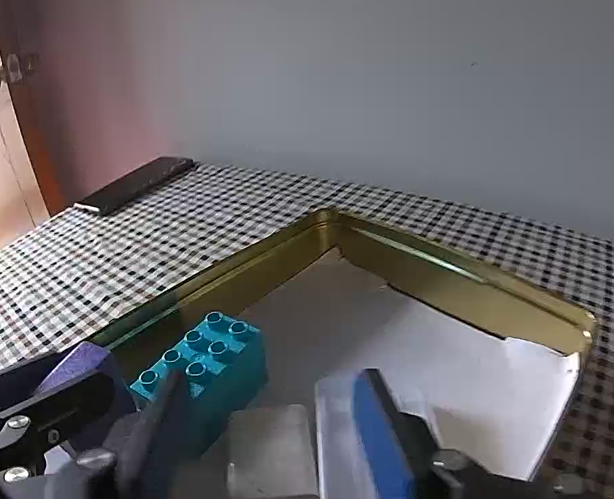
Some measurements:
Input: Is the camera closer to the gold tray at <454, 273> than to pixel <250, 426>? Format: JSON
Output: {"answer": false}
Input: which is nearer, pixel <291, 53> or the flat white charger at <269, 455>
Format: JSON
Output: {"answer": "flat white charger at <269, 455>"}
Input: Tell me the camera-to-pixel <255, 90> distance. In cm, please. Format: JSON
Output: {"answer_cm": 44.2}
